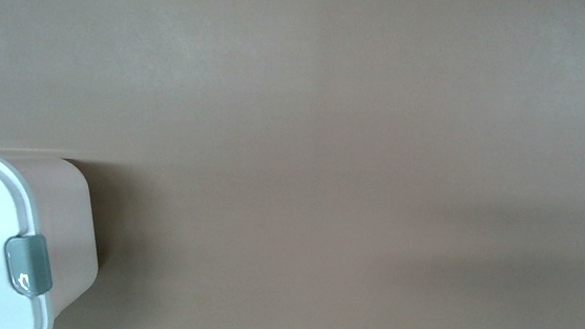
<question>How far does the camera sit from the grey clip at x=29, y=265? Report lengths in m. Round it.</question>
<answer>Somewhere near 0.42 m.</answer>
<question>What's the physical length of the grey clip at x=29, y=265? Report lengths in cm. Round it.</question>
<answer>7 cm, roughly.</answer>
